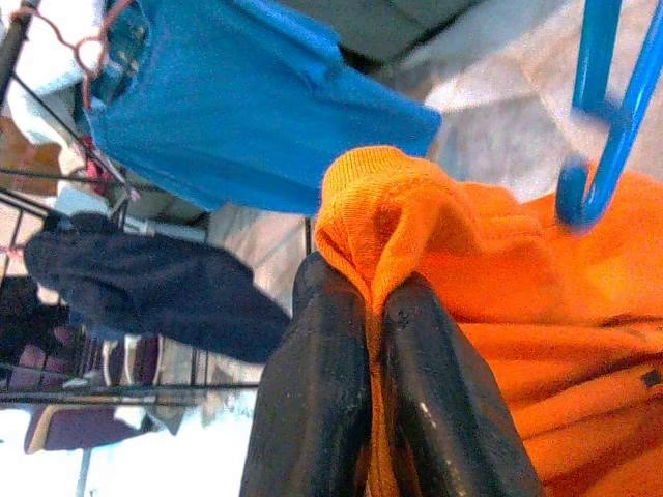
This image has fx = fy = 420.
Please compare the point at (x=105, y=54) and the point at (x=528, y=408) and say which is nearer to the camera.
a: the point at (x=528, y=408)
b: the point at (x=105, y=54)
a
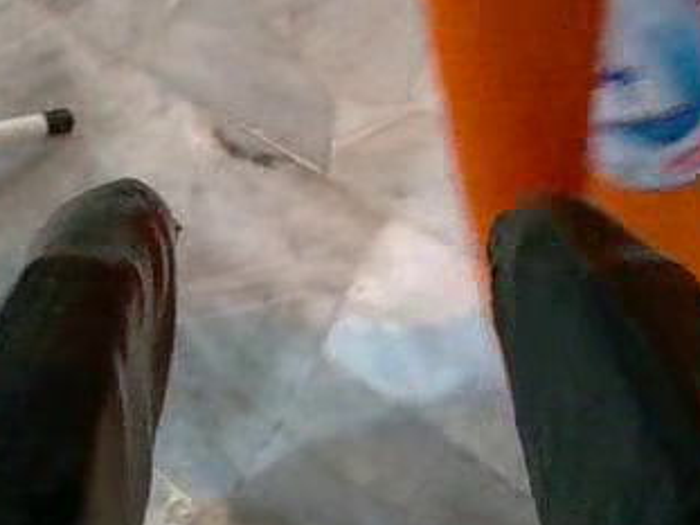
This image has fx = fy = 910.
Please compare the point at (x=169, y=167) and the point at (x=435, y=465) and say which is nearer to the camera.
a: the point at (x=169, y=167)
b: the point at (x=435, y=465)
b
